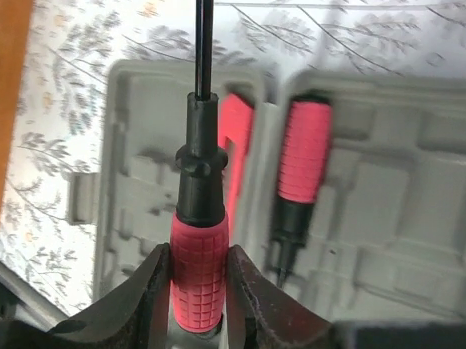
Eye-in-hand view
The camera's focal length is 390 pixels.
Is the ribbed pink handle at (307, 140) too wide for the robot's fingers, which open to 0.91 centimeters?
Yes
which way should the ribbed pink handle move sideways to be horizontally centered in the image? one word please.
Left
